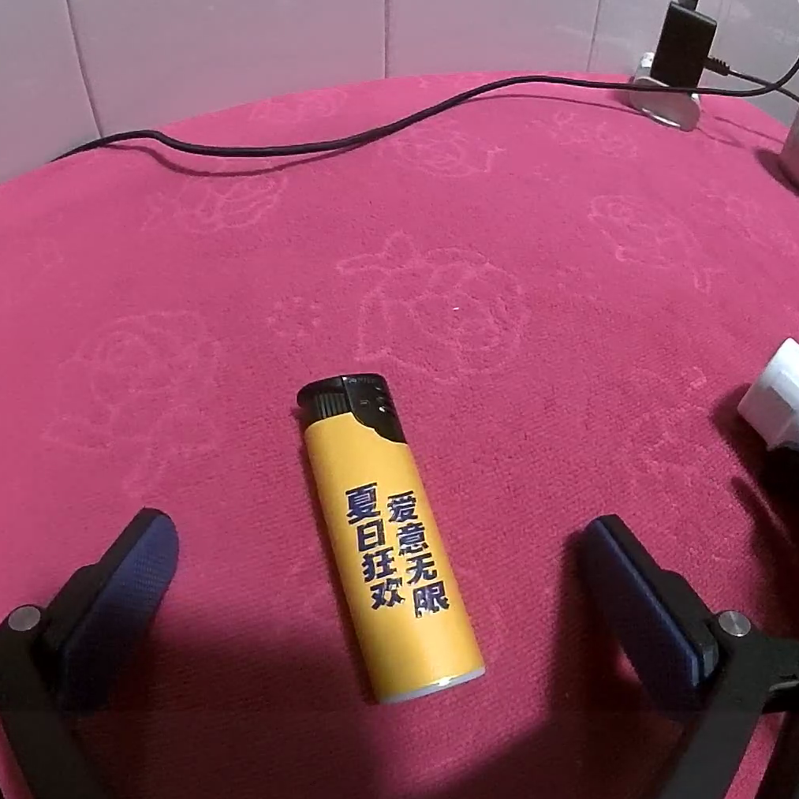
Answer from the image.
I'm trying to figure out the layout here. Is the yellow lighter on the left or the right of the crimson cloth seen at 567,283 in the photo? left
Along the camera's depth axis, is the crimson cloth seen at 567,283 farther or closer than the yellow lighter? farther
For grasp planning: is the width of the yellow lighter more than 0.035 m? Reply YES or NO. NO
